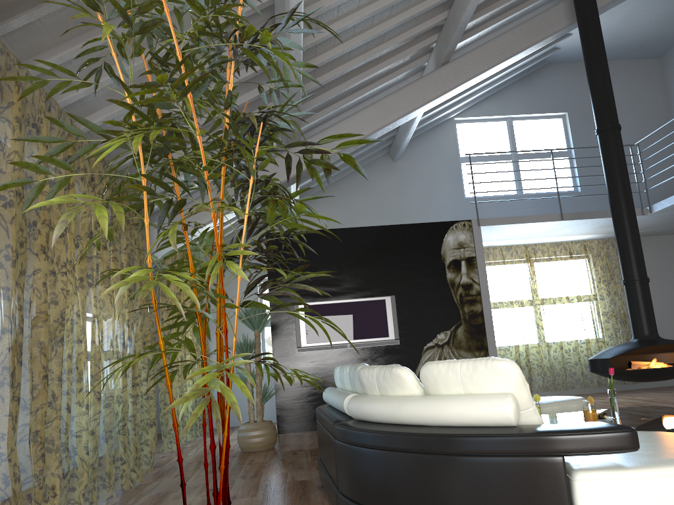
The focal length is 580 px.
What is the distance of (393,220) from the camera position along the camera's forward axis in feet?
31.9

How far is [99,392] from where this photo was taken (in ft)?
31.1

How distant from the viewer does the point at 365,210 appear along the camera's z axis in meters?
9.72

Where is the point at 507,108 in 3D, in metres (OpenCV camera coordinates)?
(3.00, -2.54, 10.26)

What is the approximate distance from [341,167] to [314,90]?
3.24 meters

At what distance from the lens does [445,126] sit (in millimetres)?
10112

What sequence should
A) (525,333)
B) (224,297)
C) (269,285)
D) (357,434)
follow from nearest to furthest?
(224,297) < (269,285) < (357,434) < (525,333)

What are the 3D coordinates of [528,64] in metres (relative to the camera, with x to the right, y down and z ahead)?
(3.23, -3.18, 9.87)

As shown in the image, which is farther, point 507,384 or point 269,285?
point 507,384

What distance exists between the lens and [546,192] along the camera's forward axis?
33.2ft

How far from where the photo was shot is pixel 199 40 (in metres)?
2.08

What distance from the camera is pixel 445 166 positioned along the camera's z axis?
32.7ft

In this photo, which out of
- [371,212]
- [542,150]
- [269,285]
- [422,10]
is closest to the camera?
[269,285]

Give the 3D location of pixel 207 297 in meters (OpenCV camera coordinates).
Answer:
(-0.49, 0.17, 2.18)

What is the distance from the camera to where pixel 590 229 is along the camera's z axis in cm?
895

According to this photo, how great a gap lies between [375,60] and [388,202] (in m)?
3.76

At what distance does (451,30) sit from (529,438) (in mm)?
5051

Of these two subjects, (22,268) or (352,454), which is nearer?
(352,454)

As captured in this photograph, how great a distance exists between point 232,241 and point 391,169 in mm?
7968

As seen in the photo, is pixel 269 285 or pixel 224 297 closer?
pixel 224 297

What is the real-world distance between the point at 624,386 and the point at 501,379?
8370 mm

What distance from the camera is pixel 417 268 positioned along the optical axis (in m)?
7.88

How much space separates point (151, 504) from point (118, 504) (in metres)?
0.27
